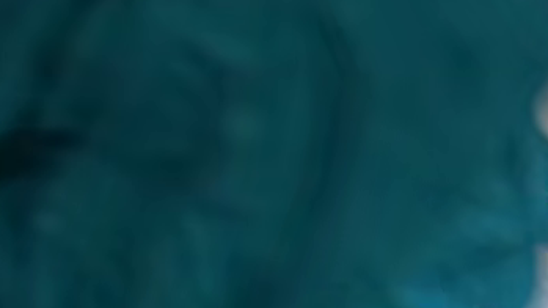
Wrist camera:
In three-dimensional space, how far apart are the spot at pixel <156, 302> and the spot at pixel <113, 101>?
A) 27 mm
B) 229 mm
C) 113 mm
D) 55 mm
C) 113 mm
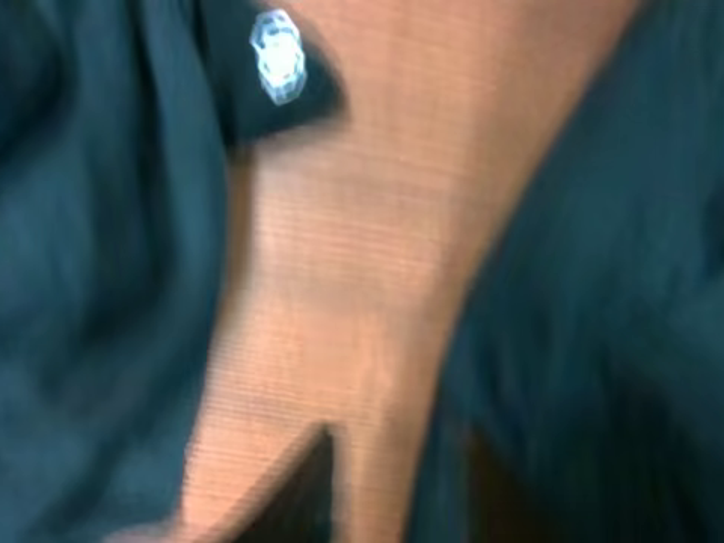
In three-dimensional space, how far apart are the spot at pixel <208, 319> and the spot at pixel <263, 398>?
A) 58 mm
B) 40 mm
C) 124 mm
D) 85 mm
B) 40 mm
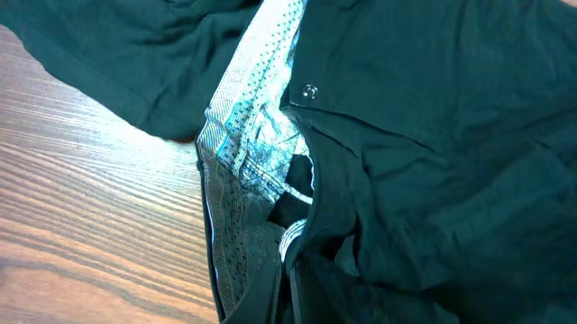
In three-dimensional space, how far apart are the spot at pixel <20, 38> and the spot at pixel <85, 136>?
A) 29 mm
B) 52 mm
C) 16 mm
D) 96 mm
D) 96 mm
